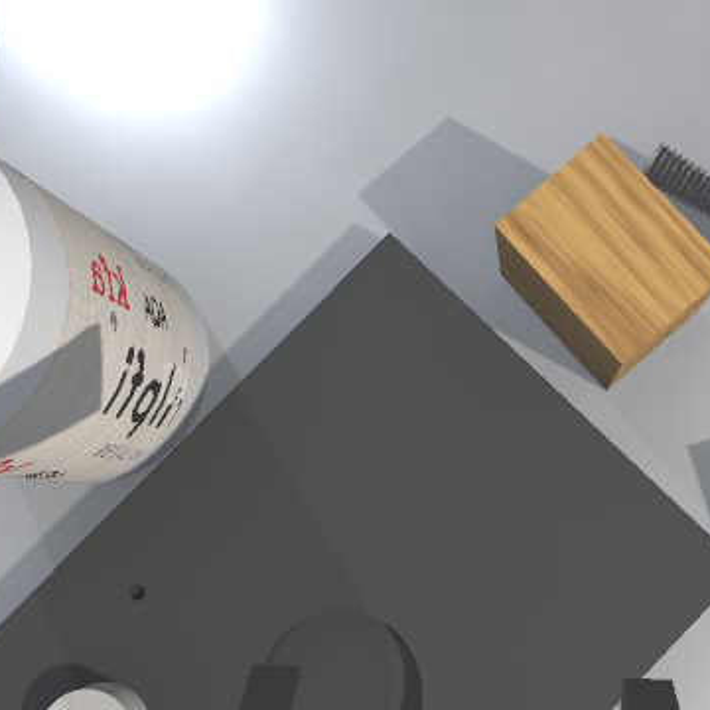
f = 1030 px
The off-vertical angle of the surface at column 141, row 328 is 0 degrees.
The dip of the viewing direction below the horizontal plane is 77 degrees.
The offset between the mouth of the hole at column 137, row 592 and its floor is 0.3 centimetres.
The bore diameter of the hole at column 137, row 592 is 0.4 centimetres.
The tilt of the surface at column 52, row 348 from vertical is 1 degree.
